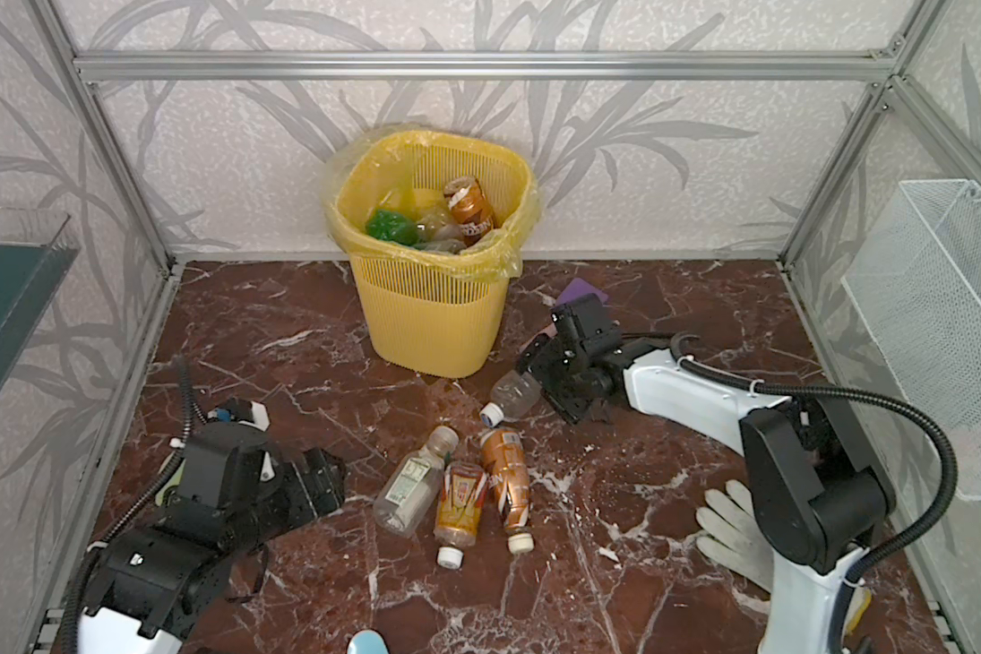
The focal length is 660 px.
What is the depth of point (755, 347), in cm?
111.9
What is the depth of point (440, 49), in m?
0.977
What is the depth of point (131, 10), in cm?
92.7
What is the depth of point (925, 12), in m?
0.901
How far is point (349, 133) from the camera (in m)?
1.080
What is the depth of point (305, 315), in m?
1.159
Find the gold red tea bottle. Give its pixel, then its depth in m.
(460, 495), 0.880 m
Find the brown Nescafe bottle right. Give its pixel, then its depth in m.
(472, 212), 1.010 m
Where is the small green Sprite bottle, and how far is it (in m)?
(392, 226), 1.002 m
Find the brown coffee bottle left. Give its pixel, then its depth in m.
(503, 454), 0.918 m
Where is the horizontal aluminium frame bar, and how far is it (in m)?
(94, 65), 0.963 m
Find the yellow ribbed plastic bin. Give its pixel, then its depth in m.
(444, 307), 0.904 m
